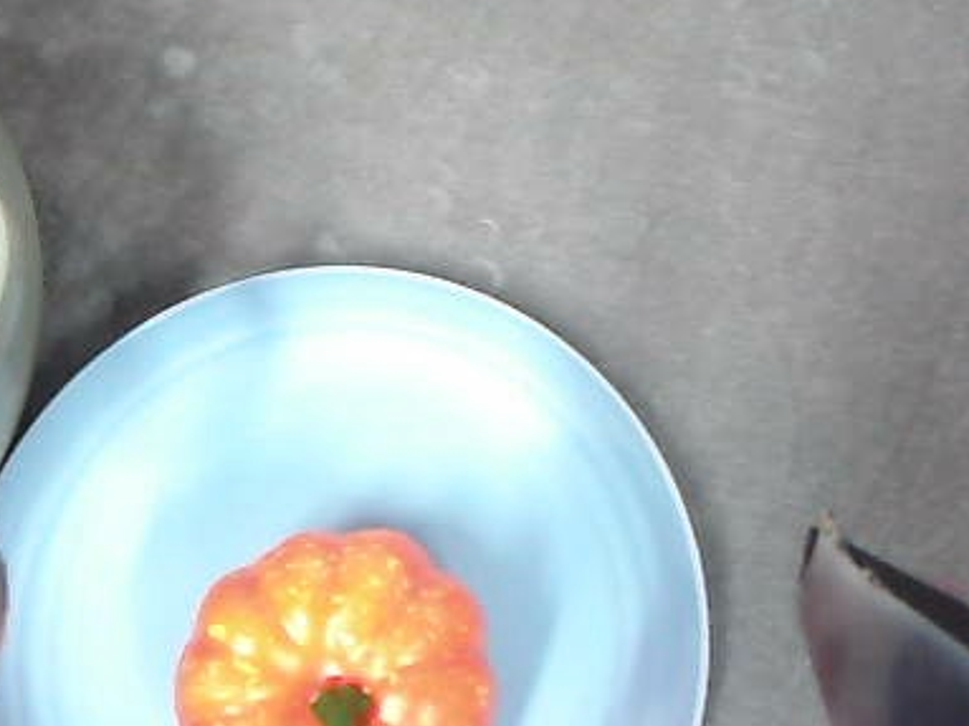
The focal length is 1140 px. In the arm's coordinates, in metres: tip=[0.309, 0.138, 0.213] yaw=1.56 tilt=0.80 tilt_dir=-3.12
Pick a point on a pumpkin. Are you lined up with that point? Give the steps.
Pumpkin: at (337, 689)
Going straight down, the gripper lands at: (417, 709)
Gap right in the picture ~ -0.019 m
Gap up in the picture ~ 0.005 m
Picture right, in the arm's axes = (cos(yaw), sin(yaw)) = (cos(1.56), sin(1.56)) = (0.011, 1.000)
Picture up, in the arm's axes = (-sin(yaw), cos(yaw)) = (-1.000, 0.011)
Move = gap right * picture right + gap up * picture up = -0.019 * (0.011, 1.000) + 0.005 * (-1.000, 0.011) = (-0.005, -0.019) m
New position = tip + move = (0.309, 0.138) + (-0.005, -0.019) = (0.304, 0.119) m
Length of the move = sqrt((-0.005)**2 + (-0.019)**2) = 0.01965 m
Lined up (within 0.02 m)? 0.01965 < 0.02, so yes
